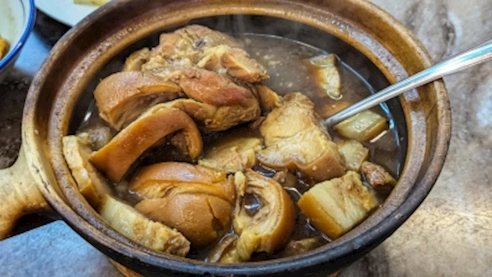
> From the camera, how far is the slice of meat at x=145, y=140? Don't use digits.
Three hundred seventy millimetres
> Camera distance of the bak kut teh? Don't use digits.
Three hundred eighty-seven millimetres
> Which is closer to the camera if you compare pixel x=286, y=66 and pixel x=487, y=4?
Pixel x=286, y=66
